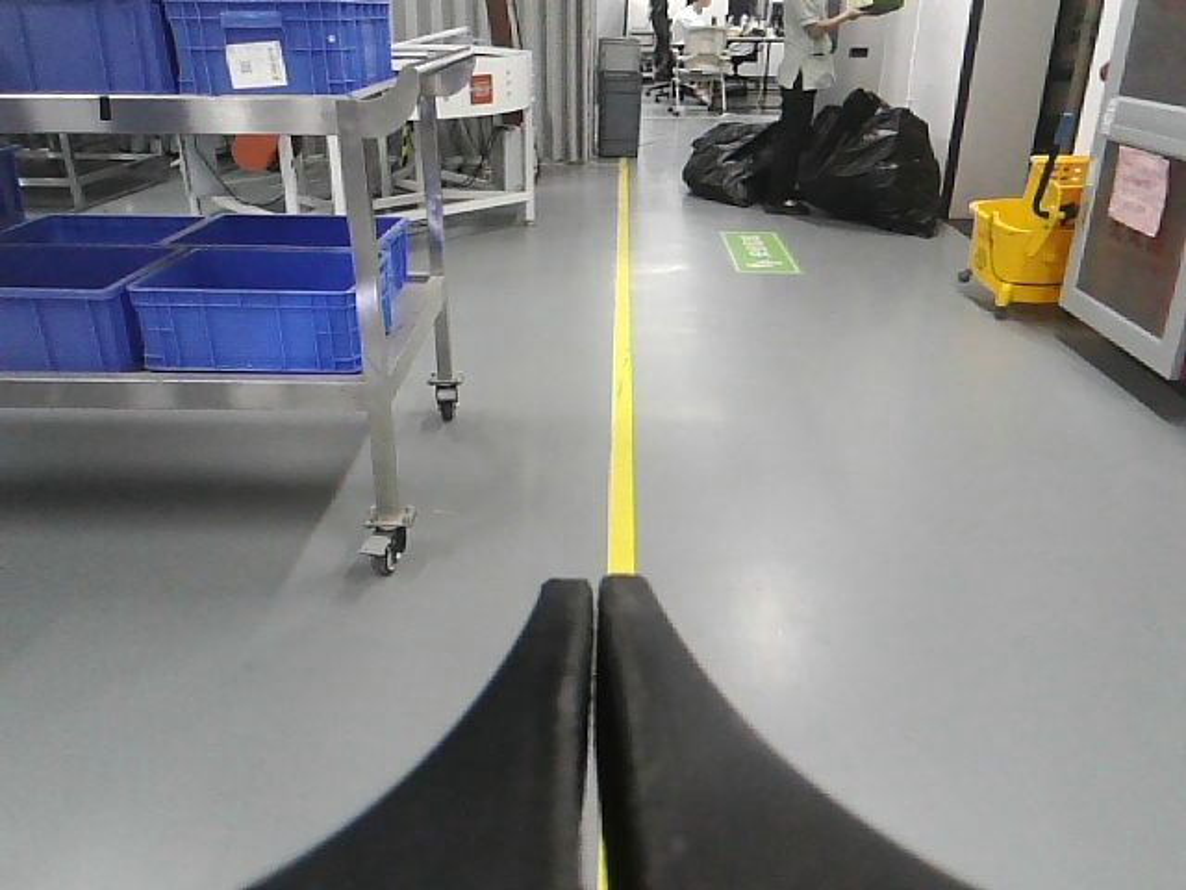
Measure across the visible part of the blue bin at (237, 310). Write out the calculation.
Real size ≈ 40.9 cm
Opposite edges: (136, 310), (354, 310)
Size in the image = 354 - 136 = 218 px
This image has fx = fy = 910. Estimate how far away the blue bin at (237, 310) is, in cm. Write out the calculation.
Depth = focal length × real size / size in the image = 910 × 40.9 / 218 = 170.7 cm
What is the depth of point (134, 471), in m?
2.20
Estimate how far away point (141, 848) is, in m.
1.22
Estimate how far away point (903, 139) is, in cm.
442.1
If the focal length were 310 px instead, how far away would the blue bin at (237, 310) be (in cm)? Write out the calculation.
Depth = focal length × real size / size in the image = 310 × 40.9 / 218 = 58.2 cm
